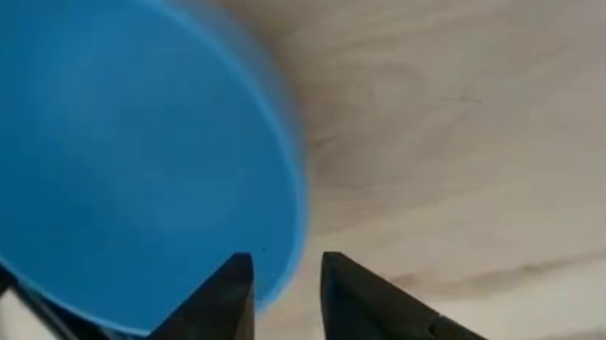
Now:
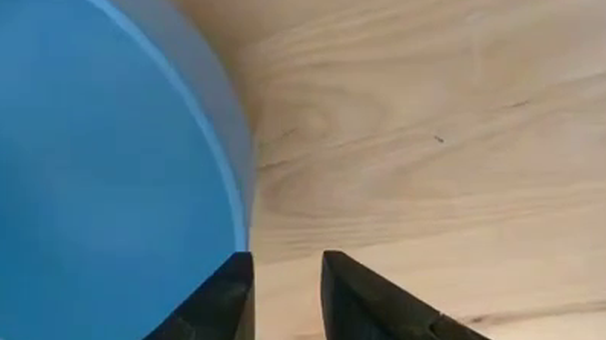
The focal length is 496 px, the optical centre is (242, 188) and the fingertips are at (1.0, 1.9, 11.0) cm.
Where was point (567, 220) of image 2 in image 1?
[593, 165]
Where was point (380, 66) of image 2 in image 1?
[406, 39]
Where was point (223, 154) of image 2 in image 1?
[285, 140]
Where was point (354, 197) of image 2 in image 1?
[398, 162]
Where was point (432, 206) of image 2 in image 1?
[468, 164]
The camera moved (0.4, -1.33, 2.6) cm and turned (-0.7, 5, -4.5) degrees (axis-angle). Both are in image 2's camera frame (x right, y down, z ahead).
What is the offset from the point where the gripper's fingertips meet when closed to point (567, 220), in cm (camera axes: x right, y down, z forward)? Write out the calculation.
Match in image 1: (593, 165)
Lens distortion: small
Corrected for the turn = (593, 165) rotated by (0.7, -5, 4.5) degrees = (533, 185)
Shift in y = 185 - 220 = -35 px
Pixels from centre = 185 - 188 = -3 px
Depth = (focal length × move down - pixels from centre × move ahead) / shift = (496 × (-1.33) - (-3) × 2.6) / (-35) = (-659.68 - (-7.8)) / (-35) = -651.88 / (-35) = 18.6 cm
Right of the camera = (x - centre x) × depth / focal length = (567 - 242) × 18.6 / 496 = 12.2 cm
Down from the camera = (y - centre y) × depth / focal length = (220 - 188) × 18.6 / 496 = 1.2 cm
From the fingertips = (right, down, depth) - fingertips = (12.2, 1.2, 18.6) - (1.0, 1.9, 11.0) = (11.2, -0.7, 7.6) cm
Would closing now pinch that exact spot? no
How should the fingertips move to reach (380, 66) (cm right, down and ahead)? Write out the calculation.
Match in image 1: (406, 39)
Lens distortion: small
Corrected for the turn = (406, 39) rotated by (0.7, -5, 4.5) degrees = (371, 48)
Shift in y = 48 - 66 = -18 px
Pixels from centre = 48 - 188 = -140 px
Depth = (focal length × move down - pixels from centre × move ahead) / shift = (496 × (-1.33) - (-140) × 2.6) / (-18) = (-659.68 - (-364)) / (-18) = -295.68 / (-18) = 16.4 cm
Right of the camera = (x - centre x) × depth / focal length = (380 - 242) × 16.4 / 496 = 4.6 cm
Down from the camera = (y - centre y) × depth / focal length = (66 - 188) × 16.4 / 496 = -4.0 cm
From the fingertips = (right, down, depth) - fingertips = (4.6, -4.0, 16.4) - (1.0, 1.9, 11.0) = (3.6, -5.9, 5.4) cm
Would closing now pinch that exact spot? no
